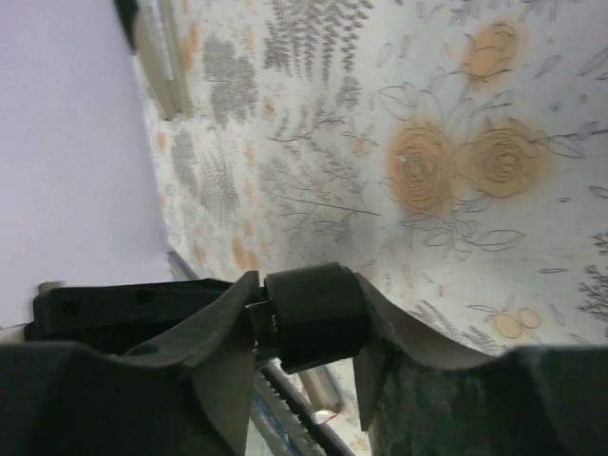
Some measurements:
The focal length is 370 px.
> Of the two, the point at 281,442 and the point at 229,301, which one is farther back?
point at 281,442
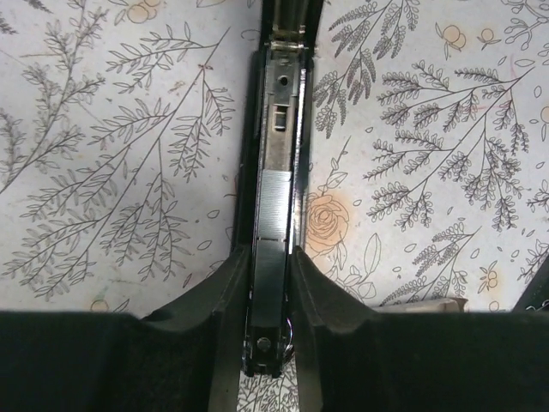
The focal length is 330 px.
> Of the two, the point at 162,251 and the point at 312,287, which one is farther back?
point at 162,251
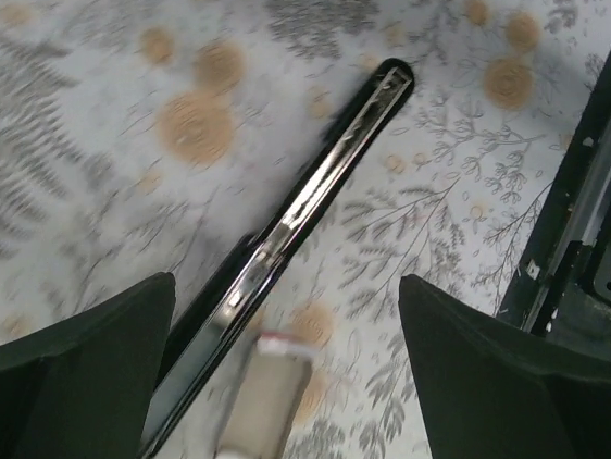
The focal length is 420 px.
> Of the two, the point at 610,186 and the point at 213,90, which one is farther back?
point at 610,186
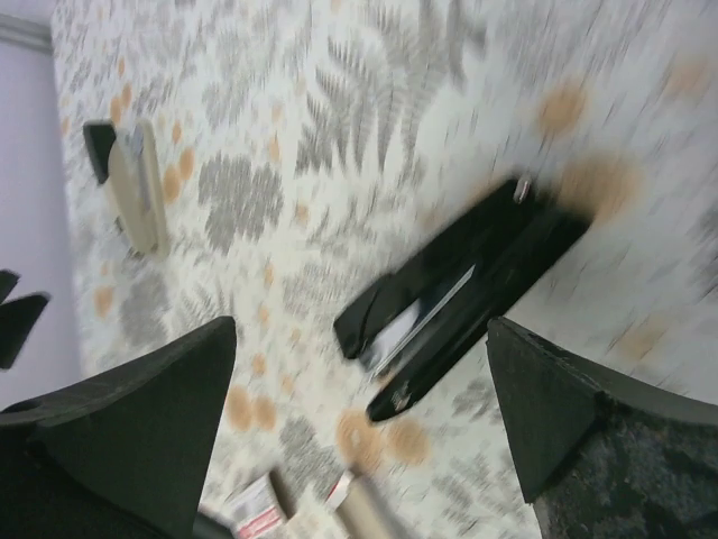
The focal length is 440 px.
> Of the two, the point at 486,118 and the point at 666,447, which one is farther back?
point at 486,118
